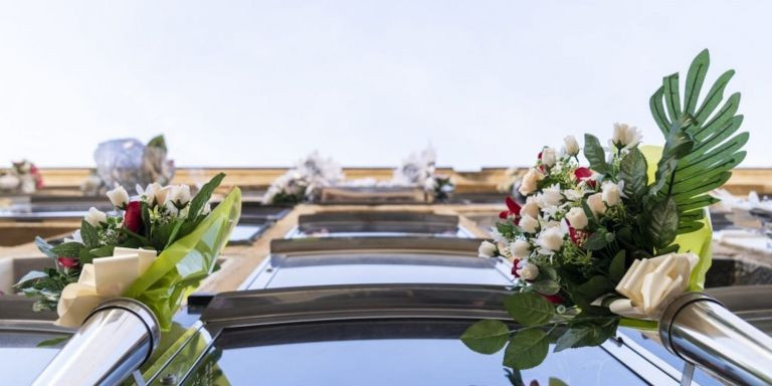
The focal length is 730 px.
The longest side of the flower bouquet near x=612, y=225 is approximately 19.2in.
